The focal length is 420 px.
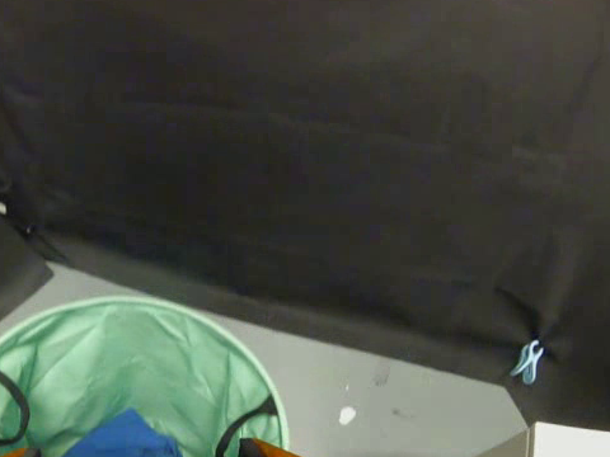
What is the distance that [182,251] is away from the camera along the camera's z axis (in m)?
0.976

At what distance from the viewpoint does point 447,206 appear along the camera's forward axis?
0.771 m

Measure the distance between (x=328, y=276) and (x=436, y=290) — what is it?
27.4 centimetres

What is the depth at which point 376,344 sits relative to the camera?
3.732 feet

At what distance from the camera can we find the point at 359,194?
78.5cm

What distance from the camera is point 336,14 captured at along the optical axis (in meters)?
0.529

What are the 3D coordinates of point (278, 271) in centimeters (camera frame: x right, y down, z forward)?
(-6.3, 11.6, 98.2)

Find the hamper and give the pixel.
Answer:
[101, 358]

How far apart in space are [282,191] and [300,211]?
2.52 inches

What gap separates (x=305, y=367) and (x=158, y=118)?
82.0 cm

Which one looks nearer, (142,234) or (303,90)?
(303,90)

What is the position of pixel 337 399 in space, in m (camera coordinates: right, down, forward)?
(0.123, 0.513, 1.038)

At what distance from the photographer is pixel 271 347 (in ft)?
3.617

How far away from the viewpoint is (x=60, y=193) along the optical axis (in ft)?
2.809

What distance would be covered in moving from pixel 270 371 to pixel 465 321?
0.565 meters

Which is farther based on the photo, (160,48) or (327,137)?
(327,137)

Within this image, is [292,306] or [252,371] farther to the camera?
[292,306]

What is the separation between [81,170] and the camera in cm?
79.8

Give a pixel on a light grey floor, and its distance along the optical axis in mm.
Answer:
(406, 403), 1079 mm
